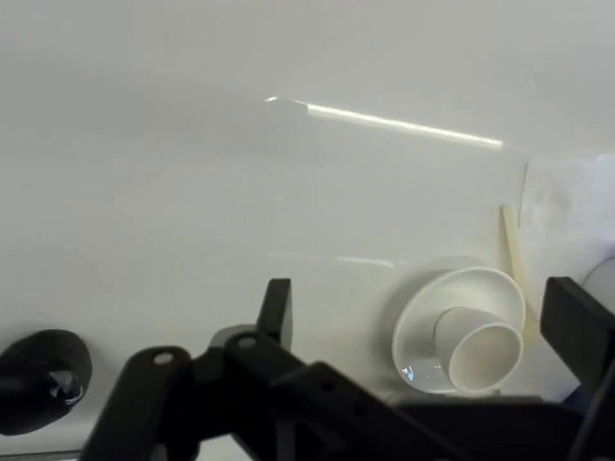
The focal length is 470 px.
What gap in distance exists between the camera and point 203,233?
12.43 inches

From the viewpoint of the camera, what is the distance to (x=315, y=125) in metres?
0.306

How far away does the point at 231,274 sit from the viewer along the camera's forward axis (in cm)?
33.1

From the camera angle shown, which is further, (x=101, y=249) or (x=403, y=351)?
(x=403, y=351)

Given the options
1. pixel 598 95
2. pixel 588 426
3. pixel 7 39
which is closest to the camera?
pixel 588 426

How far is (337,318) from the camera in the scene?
1.194 ft

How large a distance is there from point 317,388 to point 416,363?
0.315 m

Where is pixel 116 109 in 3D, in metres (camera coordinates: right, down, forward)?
(-0.110, -0.070, 0.278)

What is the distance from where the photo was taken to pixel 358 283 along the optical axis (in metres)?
0.356

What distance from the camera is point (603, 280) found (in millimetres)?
396

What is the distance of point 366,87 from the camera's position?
0.999 ft

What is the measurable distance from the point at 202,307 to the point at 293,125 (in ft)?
0.463

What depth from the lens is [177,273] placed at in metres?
0.321

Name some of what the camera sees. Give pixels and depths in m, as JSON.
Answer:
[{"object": "plate", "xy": [422, 339], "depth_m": 0.379}, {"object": "small white cup", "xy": [476, 349], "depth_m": 0.339}]

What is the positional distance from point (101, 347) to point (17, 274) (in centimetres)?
7.1

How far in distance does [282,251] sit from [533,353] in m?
0.260

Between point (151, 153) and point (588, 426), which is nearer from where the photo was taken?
point (588, 426)

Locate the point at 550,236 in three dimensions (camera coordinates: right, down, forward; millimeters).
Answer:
(202, 5, 381)
